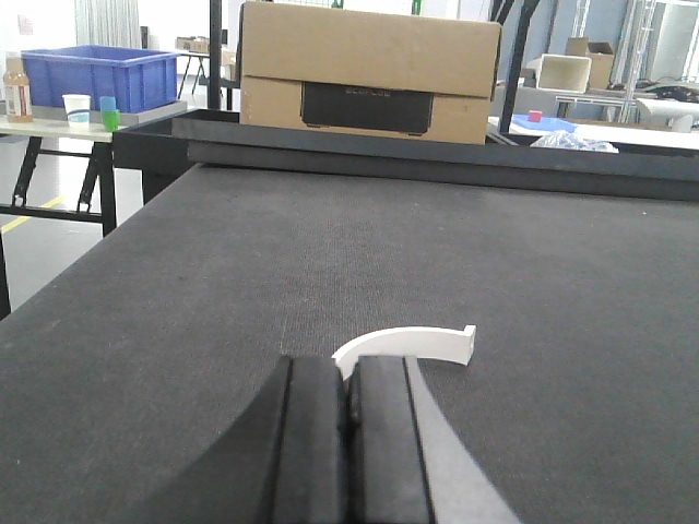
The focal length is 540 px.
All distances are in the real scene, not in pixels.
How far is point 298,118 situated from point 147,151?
1.802 ft

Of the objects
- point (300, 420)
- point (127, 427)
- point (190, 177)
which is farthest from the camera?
point (190, 177)

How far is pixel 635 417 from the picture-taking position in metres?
0.384

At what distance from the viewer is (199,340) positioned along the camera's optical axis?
43.4cm

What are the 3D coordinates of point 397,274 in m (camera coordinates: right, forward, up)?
(0.067, 0.592, -0.039)

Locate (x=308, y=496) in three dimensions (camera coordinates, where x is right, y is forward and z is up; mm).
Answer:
(-4, 72, -34)

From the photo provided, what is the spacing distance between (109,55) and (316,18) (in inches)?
44.85

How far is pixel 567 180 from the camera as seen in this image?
1.008 metres

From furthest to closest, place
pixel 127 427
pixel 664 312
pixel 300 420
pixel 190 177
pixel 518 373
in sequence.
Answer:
pixel 190 177 > pixel 664 312 > pixel 518 373 > pixel 127 427 > pixel 300 420

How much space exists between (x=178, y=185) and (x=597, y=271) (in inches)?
24.47

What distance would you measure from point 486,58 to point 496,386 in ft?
2.371

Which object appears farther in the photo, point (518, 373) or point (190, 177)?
point (190, 177)

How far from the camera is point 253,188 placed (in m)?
0.885

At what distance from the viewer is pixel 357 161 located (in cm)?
99.5

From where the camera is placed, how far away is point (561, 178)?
1007 millimetres

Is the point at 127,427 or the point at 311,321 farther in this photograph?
the point at 311,321

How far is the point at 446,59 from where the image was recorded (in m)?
0.965

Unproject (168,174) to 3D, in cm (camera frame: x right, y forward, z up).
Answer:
(-43.0, 139.6, 16.7)

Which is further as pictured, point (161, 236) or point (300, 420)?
point (161, 236)

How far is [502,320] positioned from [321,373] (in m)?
0.440

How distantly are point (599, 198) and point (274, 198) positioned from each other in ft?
1.950

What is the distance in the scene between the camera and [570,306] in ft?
1.806

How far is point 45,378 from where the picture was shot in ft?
1.233
